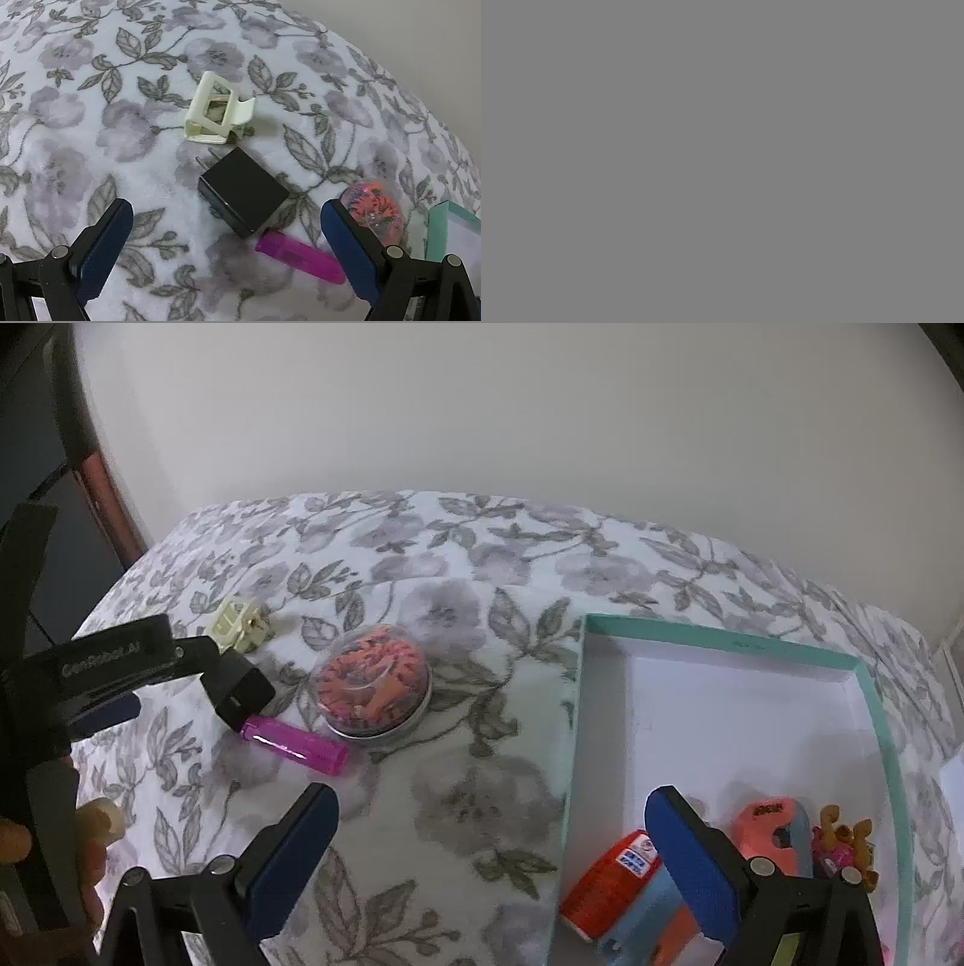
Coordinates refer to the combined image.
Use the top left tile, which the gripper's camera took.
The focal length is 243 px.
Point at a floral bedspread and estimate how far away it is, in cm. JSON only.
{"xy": [69, 107], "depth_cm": 18.5}
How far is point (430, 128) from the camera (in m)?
0.272
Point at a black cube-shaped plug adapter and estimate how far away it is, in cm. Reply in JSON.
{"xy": [243, 197], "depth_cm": 15.0}
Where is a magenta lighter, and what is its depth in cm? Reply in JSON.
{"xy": [299, 260], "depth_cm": 15.3}
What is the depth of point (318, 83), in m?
0.258
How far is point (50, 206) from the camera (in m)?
0.142
